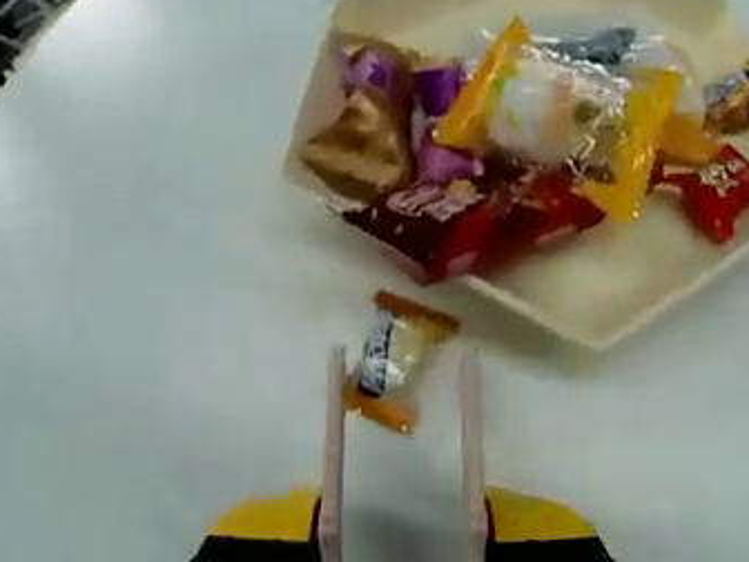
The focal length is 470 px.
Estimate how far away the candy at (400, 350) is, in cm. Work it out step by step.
Physical size ≈ 3.9 cm
Opposite edges: (372, 418), (420, 305)
Apparent size = √((420 − 372)² + (418 − 305)²) = 123 px
Depth = focal length × physical size ÷ apparent size = 470 × 3.9 ÷ 123 = 14.9 cm
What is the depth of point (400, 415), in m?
0.140
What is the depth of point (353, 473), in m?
0.139
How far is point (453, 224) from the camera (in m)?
0.113
